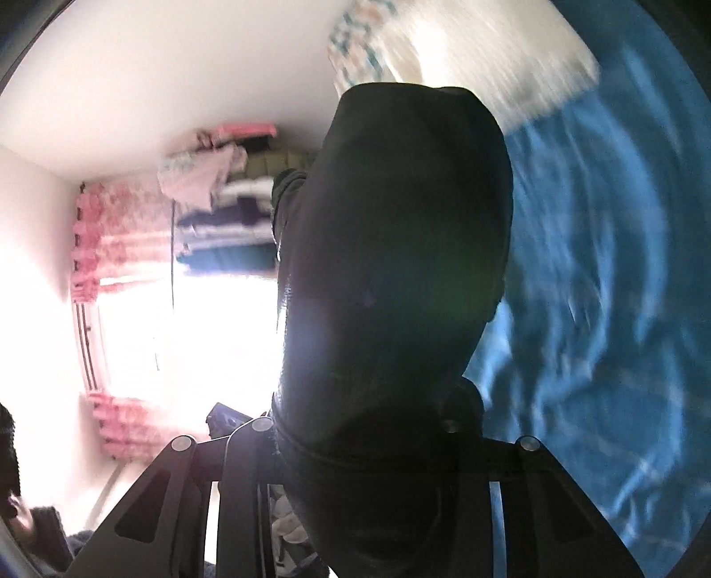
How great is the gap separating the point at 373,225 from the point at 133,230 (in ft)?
7.754

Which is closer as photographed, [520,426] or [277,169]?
[520,426]

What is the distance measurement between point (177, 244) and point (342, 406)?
1.694m

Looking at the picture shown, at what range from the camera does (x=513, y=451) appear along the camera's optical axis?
0.242ft

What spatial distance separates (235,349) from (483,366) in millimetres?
1737

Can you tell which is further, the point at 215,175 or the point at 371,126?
the point at 215,175

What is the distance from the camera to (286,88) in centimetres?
102.3

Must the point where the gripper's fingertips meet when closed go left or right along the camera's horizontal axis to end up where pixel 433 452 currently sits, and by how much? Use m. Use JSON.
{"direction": "right", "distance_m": 0.023}

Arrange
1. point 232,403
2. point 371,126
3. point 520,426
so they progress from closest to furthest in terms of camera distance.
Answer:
1. point 371,126
2. point 520,426
3. point 232,403

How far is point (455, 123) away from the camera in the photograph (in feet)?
0.227

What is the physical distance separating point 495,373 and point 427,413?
20.6cm

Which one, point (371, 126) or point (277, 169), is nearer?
point (371, 126)

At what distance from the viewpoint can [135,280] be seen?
158.4 centimetres

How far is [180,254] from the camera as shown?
1363 mm

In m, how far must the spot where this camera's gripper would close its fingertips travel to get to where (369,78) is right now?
0.612

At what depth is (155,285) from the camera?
5.318ft

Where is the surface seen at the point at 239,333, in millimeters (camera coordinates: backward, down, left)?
(-1670, 205, 779)

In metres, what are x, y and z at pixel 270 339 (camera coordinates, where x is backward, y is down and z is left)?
(-1.738, 0.245, 0.578)

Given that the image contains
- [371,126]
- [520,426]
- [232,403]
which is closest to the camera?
[371,126]

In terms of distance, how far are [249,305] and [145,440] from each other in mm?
1672

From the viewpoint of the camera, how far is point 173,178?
4.139 feet

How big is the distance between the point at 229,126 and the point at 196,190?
455mm

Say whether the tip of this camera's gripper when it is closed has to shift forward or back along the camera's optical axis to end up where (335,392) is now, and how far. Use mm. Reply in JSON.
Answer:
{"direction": "back", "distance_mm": 56}

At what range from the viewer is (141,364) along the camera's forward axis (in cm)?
162.9

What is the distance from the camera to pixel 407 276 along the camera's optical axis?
7.0 cm

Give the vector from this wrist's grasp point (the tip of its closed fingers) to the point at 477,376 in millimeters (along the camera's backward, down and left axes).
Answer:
(-137, 42, -126)

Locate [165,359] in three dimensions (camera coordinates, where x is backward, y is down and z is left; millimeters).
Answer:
(-1639, 427, 1428)
